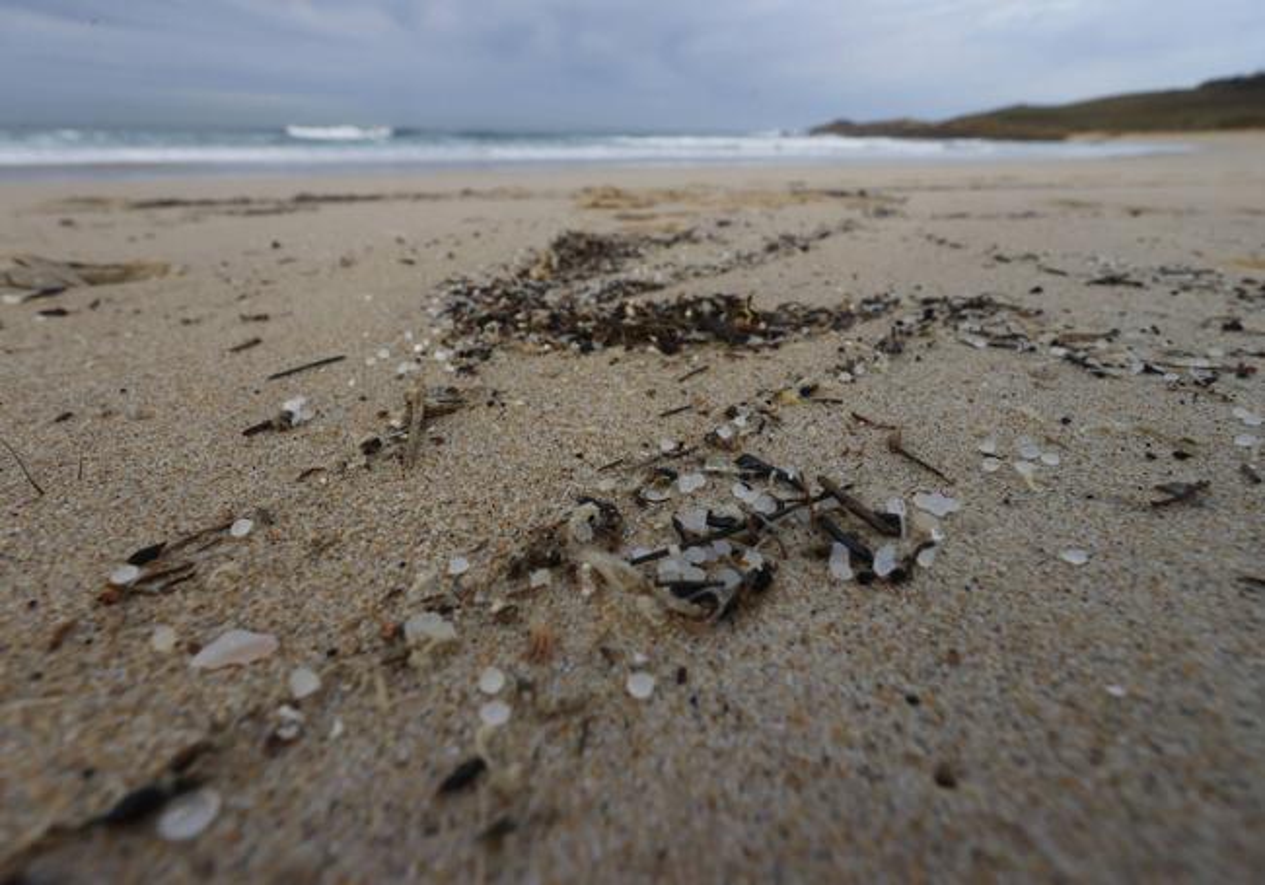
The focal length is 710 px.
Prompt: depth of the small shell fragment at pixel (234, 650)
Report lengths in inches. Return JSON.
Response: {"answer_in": 4.1}

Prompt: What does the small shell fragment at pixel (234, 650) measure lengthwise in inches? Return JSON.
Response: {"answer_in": 0.5}

